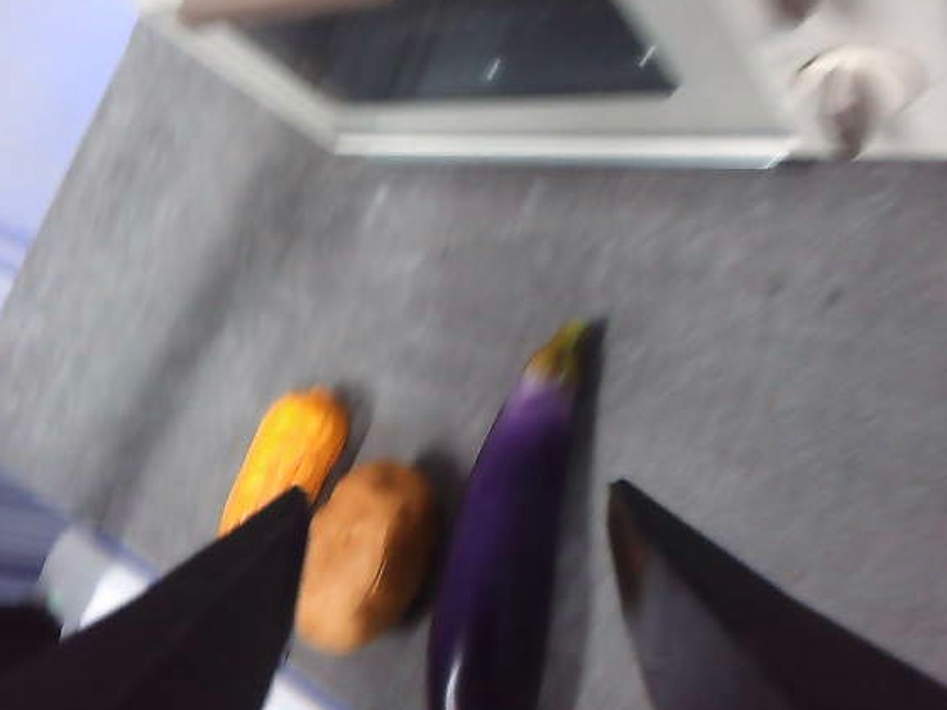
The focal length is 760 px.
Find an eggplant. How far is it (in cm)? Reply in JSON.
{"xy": [494, 599], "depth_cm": 31.6}
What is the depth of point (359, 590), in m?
0.347
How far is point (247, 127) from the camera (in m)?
0.638
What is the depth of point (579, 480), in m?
0.354
